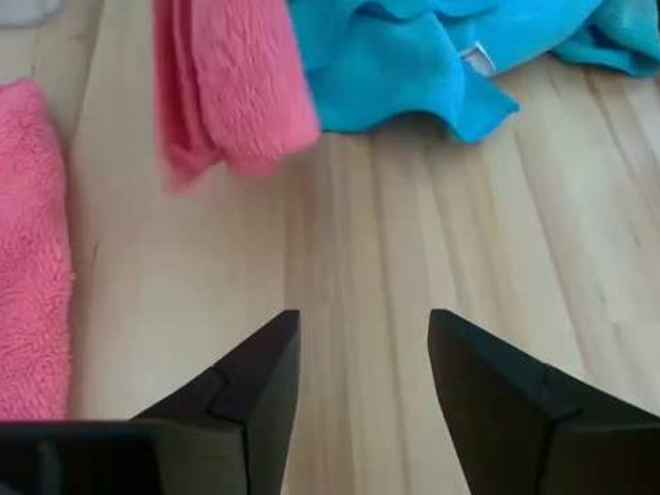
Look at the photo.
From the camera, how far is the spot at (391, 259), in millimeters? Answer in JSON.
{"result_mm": 228}
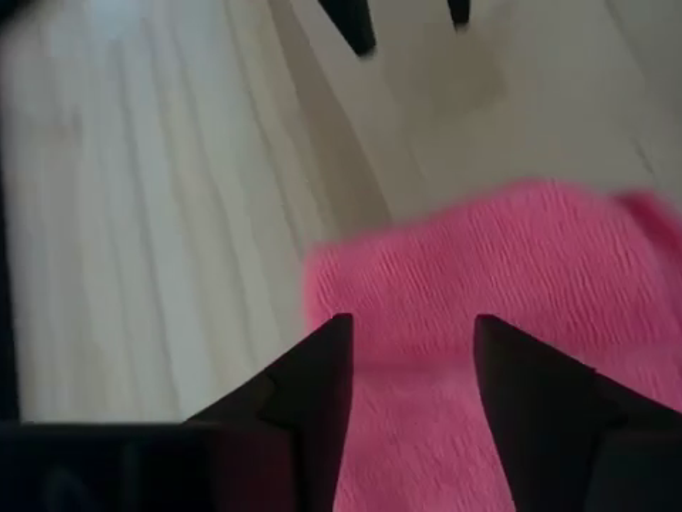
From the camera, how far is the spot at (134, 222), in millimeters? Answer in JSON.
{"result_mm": 285}
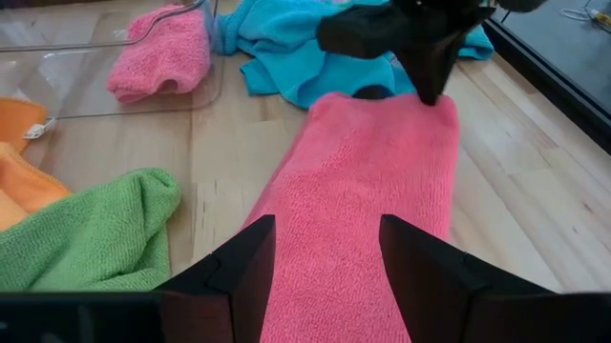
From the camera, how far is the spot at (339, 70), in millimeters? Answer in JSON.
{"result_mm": 332}
